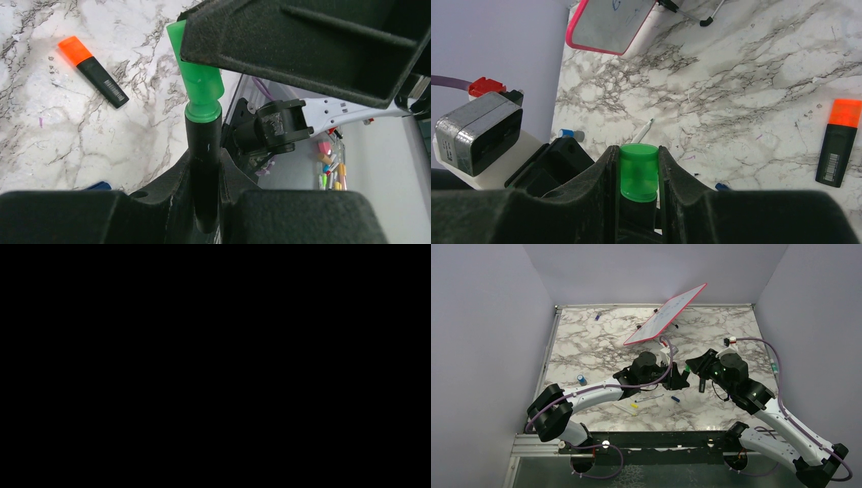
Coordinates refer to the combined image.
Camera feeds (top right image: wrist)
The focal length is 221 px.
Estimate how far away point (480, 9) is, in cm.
66.0
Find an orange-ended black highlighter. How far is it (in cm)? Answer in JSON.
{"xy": [838, 147], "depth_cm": 25.7}
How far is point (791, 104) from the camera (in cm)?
30.8
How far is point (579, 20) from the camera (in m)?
0.237
